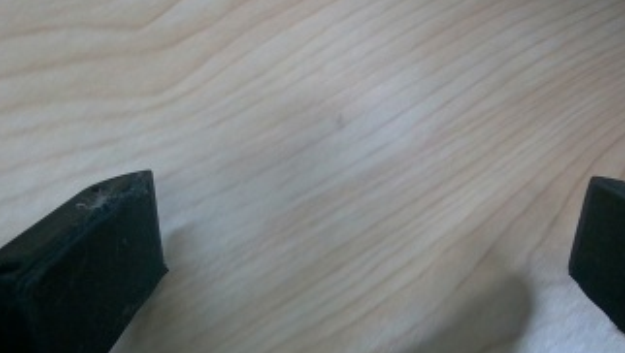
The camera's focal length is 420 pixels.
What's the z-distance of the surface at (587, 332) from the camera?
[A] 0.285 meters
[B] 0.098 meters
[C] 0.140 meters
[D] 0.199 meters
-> [B] 0.098 meters
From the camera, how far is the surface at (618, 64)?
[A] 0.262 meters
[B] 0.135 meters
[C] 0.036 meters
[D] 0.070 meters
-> [B] 0.135 meters
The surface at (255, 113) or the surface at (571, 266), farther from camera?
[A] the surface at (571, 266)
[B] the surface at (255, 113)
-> [B] the surface at (255, 113)
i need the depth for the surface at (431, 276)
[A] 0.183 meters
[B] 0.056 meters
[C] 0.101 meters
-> [C] 0.101 meters
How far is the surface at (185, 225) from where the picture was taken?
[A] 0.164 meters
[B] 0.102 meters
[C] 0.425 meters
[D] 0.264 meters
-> [B] 0.102 meters
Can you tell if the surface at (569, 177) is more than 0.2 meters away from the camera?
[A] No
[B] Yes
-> [A] No
